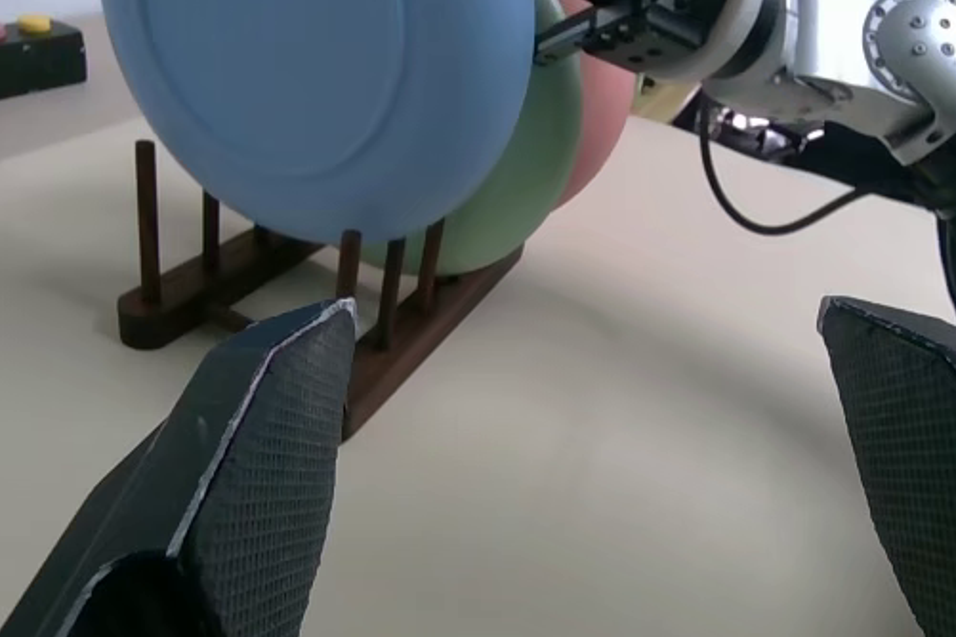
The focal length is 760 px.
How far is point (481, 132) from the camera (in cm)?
26.3
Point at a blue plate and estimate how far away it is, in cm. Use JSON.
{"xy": [321, 21], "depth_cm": 24.7}
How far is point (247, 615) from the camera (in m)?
0.065
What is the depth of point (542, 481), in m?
0.316
